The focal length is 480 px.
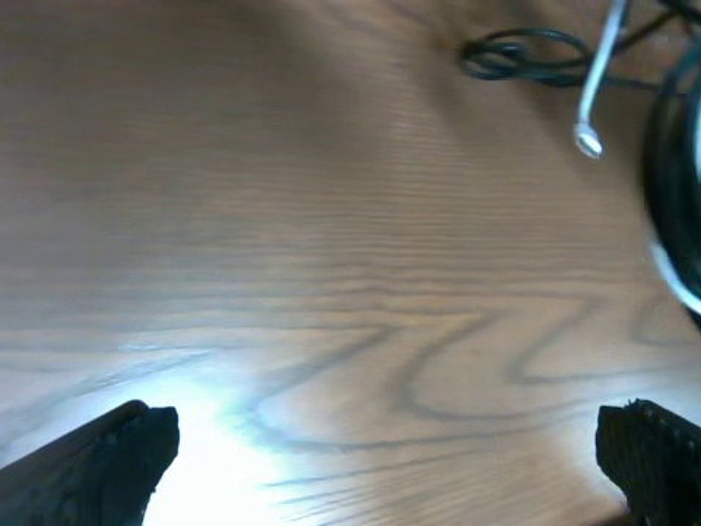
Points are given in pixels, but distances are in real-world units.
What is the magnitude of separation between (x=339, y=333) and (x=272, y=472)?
0.086m

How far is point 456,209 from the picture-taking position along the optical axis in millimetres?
315

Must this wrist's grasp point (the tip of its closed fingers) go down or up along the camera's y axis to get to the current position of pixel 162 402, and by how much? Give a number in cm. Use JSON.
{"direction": "down", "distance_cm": 3.7}

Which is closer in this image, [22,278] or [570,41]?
[22,278]

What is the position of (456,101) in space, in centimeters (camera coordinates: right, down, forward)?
(7.1, -10.8, 31.2)

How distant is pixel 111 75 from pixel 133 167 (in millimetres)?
44

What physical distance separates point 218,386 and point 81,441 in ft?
0.607

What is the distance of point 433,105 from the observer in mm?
305

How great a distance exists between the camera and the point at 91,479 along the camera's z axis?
76mm

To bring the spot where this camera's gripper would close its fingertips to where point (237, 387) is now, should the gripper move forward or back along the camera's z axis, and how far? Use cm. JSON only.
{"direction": "forward", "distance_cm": 16.7}

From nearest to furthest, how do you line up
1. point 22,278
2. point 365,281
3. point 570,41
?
point 22,278 < point 365,281 < point 570,41

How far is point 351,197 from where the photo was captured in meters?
0.285

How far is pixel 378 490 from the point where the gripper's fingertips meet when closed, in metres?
0.231

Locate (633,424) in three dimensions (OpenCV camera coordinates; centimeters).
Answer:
(5.1, 2.9, 8.1)

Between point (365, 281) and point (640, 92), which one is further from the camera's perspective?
point (640, 92)

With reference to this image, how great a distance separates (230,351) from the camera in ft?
0.853

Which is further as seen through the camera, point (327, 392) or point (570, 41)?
point (570, 41)

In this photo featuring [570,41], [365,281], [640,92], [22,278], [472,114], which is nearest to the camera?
[22,278]

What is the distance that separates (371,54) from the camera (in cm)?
28.7

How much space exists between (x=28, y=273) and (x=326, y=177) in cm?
15.1

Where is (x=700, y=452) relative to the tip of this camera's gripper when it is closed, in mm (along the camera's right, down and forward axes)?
(43, -7, -31)

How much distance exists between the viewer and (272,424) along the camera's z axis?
27.0 cm

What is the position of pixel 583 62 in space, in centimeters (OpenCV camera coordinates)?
(18.4, -15.9, 35.9)

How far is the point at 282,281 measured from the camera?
27.0 centimetres

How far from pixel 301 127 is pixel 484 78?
13.9 cm

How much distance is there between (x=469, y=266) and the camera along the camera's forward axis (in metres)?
0.321
